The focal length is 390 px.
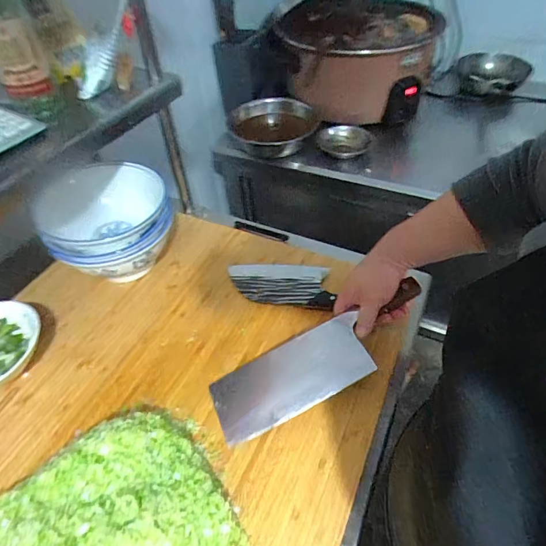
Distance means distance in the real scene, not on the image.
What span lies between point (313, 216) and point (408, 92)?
0.47 meters

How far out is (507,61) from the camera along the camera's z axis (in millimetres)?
1317

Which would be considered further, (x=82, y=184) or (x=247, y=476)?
(x=82, y=184)

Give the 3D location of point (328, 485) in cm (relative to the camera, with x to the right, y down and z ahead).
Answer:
(6.8, 26.3, 48.0)

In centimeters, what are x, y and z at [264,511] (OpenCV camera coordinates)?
(-1.0, 28.3, 46.2)

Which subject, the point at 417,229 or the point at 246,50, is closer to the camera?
the point at 417,229

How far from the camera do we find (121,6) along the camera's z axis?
1.847 feet

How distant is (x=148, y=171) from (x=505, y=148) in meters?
1.16

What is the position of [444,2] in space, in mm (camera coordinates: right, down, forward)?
(533, -841, 1210)

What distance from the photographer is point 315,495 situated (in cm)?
47.4

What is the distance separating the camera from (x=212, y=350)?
611 mm

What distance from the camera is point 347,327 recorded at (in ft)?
1.85

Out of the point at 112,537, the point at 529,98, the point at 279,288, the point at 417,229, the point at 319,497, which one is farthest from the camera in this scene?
the point at 529,98

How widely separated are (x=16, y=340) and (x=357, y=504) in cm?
54.0

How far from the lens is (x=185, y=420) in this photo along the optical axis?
1.740 feet

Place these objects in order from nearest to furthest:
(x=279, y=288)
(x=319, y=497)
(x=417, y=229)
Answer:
(x=319, y=497)
(x=417, y=229)
(x=279, y=288)

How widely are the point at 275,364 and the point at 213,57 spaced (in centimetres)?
118.3

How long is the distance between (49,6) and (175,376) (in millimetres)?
605

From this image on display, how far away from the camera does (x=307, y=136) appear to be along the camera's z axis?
1.12 metres

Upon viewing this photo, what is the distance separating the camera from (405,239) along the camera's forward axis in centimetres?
54.2

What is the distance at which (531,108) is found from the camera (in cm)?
122.9

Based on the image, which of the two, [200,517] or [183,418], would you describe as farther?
[183,418]

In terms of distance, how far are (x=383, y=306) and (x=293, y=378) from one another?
0.16 metres
